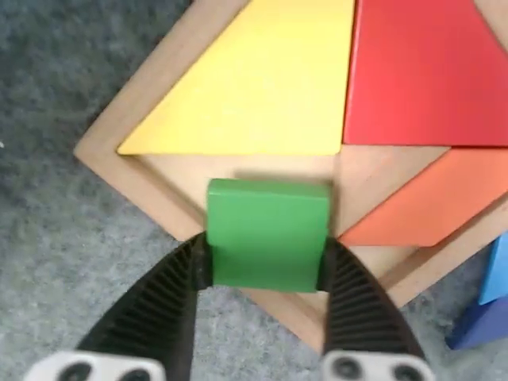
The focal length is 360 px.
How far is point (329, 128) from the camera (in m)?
0.11
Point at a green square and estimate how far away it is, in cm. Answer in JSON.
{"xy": [267, 233], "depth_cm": 11.0}
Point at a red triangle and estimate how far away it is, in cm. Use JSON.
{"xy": [421, 71], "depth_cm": 10.6}
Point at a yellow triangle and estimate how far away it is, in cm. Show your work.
Pixel: (262, 88)
Opposite edges: (236, 17), (236, 155)
Span in pixels = 155 - 17 = 138 px
Actual span ~ 4.0 cm
Depth = focal length * actual span / span in pixels = 360 * 4.0 / 138 = 10.4 cm
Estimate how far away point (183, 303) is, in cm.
9.4
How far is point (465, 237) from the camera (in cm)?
12.4
